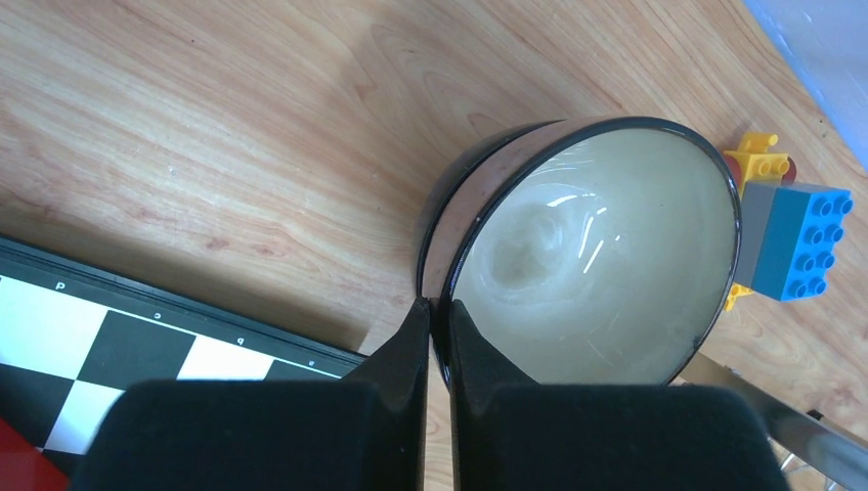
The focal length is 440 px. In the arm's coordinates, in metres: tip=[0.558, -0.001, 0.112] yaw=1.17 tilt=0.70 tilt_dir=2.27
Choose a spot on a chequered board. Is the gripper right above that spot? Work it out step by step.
Chequered board: at (82, 348)
Spot straight below the gripper: (381, 242)
Gap right in the picture: about -0.131 m
Gap up in the picture: about -0.033 m
Picture right, in the arm's axes = (cos(yaw), sin(yaw)) = (cos(1.17), sin(1.17)) = (0.390, 0.921)
Picture up, in the arm's axes = (-sin(yaw), cos(yaw)) = (-0.921, 0.390)
Move = gap right * picture right + gap up * picture up = -0.131 * (0.390, 0.921) + (-0.033) * (-0.921, 0.390) = (-0.021, -0.134) m
New position = tip + move = (0.558, -0.001) + (-0.021, -0.134) = (0.537, -0.135) m
Length of the move = sqrt((-0.021)^2 + (-0.134)^2) = 0.136 m
Lined up (within 0.02 m)? 0.136 >= 0.02, so no
